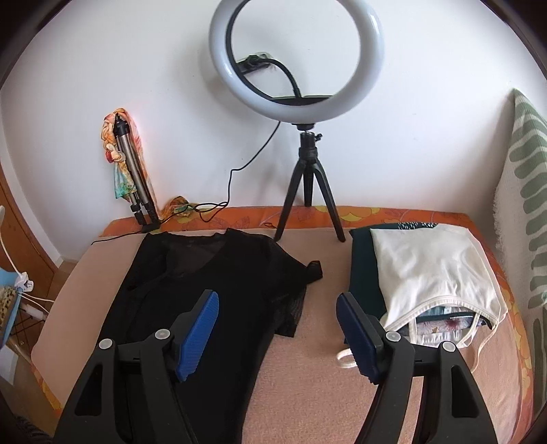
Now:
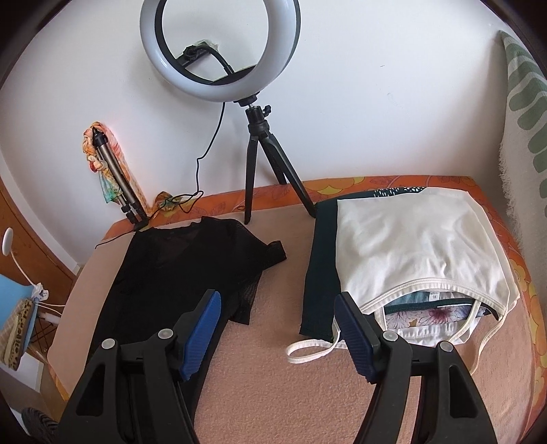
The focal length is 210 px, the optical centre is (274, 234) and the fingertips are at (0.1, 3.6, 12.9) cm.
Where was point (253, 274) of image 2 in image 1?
[295, 291]
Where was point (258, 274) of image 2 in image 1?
[303, 292]
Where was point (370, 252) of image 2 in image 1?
[406, 275]
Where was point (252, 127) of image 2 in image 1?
[303, 151]
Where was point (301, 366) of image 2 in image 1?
[346, 371]
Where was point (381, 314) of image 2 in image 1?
[413, 324]
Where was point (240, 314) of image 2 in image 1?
[285, 327]
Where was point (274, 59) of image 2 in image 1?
[352, 96]
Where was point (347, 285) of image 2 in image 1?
[391, 301]
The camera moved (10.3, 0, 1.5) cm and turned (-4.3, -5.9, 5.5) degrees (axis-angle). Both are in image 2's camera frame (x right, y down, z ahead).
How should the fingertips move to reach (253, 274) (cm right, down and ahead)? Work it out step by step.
In image 1: (295, 291)
Lens distortion: small
Corrected for the turn = (295, 291) rotated by (4.3, 5.9, -5.5) degrees = (321, 272)
Shift in x = 321 - 253 = 68 px
Pixels from centre = 321 - 274 = 47 px
Depth = (focal length · move right - pixels from centre · move ahead) / shift = (210 · 10.3 - 47 · 1.5) / 68 = (2163 - 70.5) / 68 = 2092.5 / 68 = 30.8 cm
Right of the camera = (x - centre x) · depth / focal length = (253 - 274) · 30.8 / 210 = -3.1 cm
Down from the camera = (y - centre y) · depth / focal length = (274 - 234) · 30.8 / 210 = 5.9 cm
Offset = (right, down, depth) - fingertips = (-3.1, 5.9, 30.8) - (0.1, 3.6, 12.9) = (-3.2, 2.3, 17.9) cm
Would the fingertips close on that exact spot? no
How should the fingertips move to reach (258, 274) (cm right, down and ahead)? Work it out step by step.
In image 1: (303, 292)
Lens distortion: small
Corrected for the turn = (303, 292) rotated by (4.3, 5.9, -5.5) degrees = (329, 272)
Shift in x = 329 - 258 = 71 px
Pixels from centre = 329 - 274 = 55 px
Depth = (focal length · move right - pixels from centre · move ahead) / shift = (210 · 10.3 - 55 · 1.5) / 71 = (2163 - 82.5) / 71 = 2080.5 / 71 = 29.3 cm
Right of the camera = (x - centre x) · depth / focal length = (258 - 274) · 29.3 / 210 = -2.2 cm
Down from the camera = (y - centre y) · depth / focal length = (274 - 234) · 29.3 / 210 = 5.6 cm
Offset = (right, down, depth) - fingertips = (-2.2, 5.6, 29.3) - (0.1, 3.6, 12.9) = (-2.3, 2.0, 16.4) cm
Would the fingertips close on that exact spot? no
